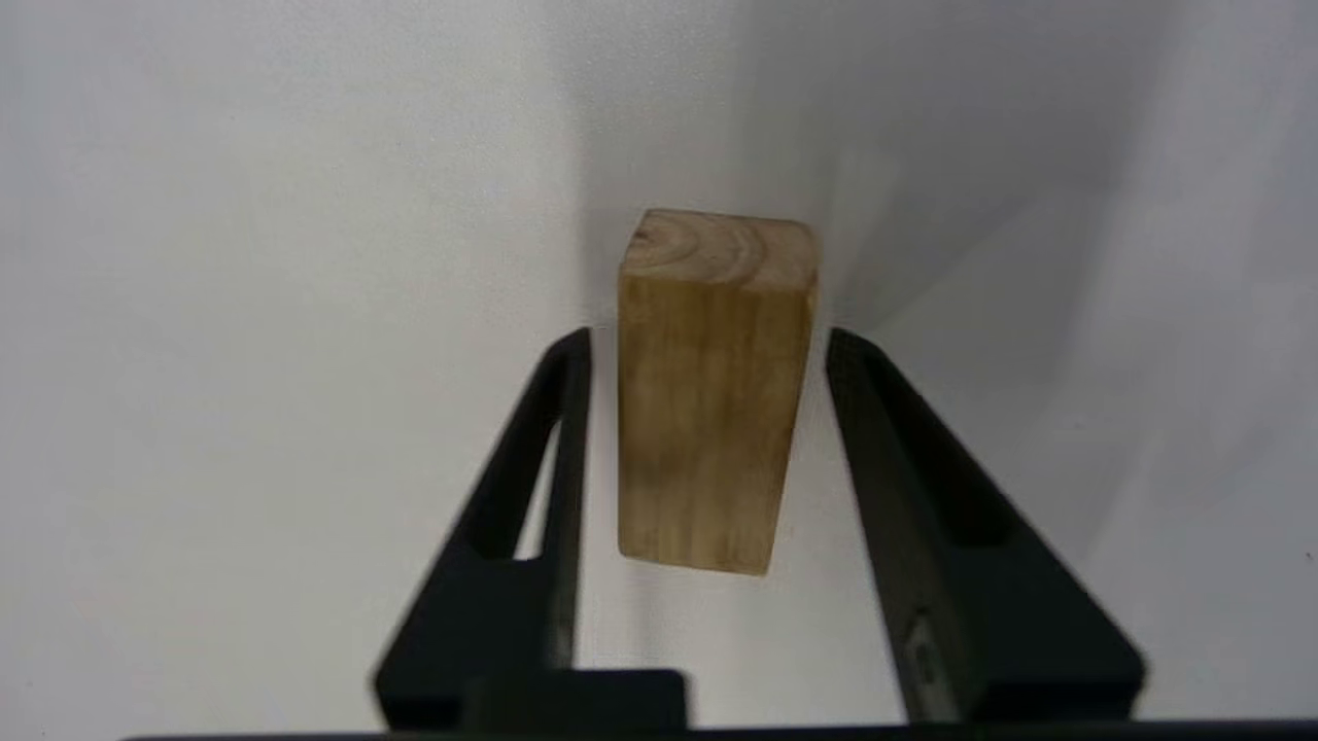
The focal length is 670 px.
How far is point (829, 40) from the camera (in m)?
0.098
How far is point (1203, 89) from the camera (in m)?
0.094
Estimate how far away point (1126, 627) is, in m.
0.154
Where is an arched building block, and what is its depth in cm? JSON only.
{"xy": [709, 413], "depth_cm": 11.4}
